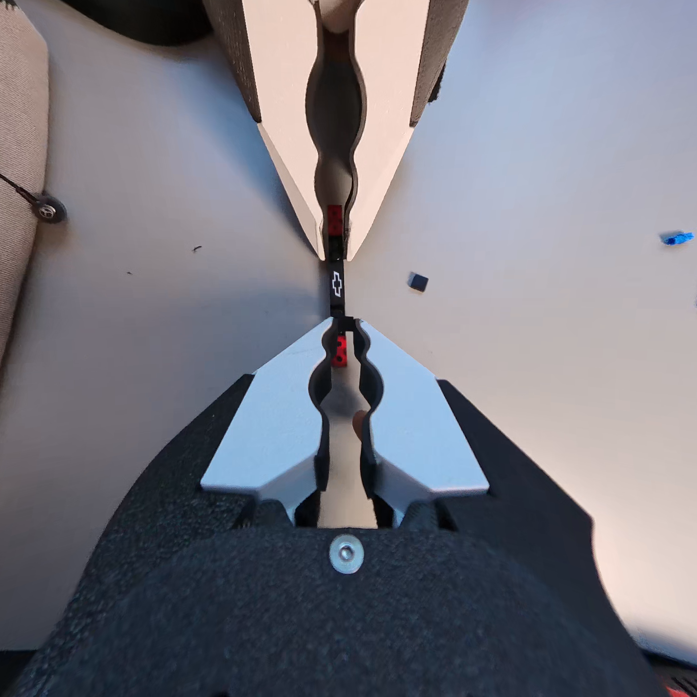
Question: Seen from the camera, which is farther off, the point at (33, 488) or the point at (660, 214)?
Answer: The point at (660, 214)

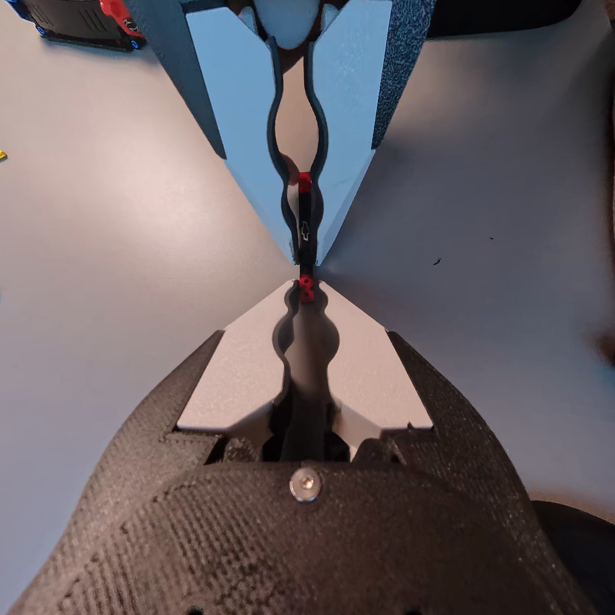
Question: Seen from the camera, which is farther off, the point at (442, 342) or the point at (196, 125)?
Answer: The point at (196, 125)

